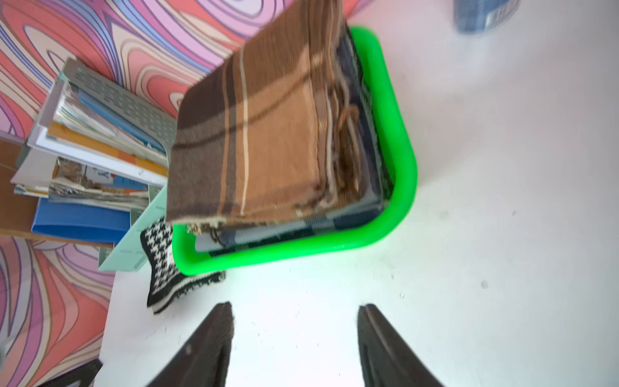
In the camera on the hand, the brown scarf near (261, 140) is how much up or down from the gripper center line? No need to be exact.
3cm up
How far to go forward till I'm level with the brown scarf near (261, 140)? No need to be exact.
around 17cm
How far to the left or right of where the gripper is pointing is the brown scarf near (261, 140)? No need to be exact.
4cm left
